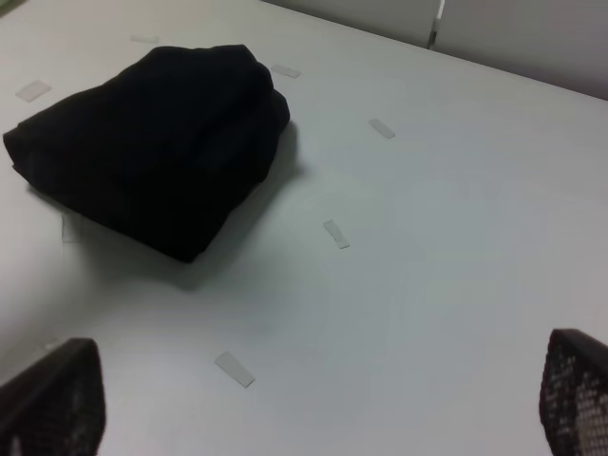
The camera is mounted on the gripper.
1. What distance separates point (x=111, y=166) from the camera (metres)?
around 0.410 m
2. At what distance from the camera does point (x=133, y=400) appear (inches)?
around 14.5 in
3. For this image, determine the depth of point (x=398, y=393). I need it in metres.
around 0.388 m
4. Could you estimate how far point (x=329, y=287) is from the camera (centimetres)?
around 43.8 cm
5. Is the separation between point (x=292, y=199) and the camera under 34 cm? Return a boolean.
false
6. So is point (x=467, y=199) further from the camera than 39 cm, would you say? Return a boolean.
true
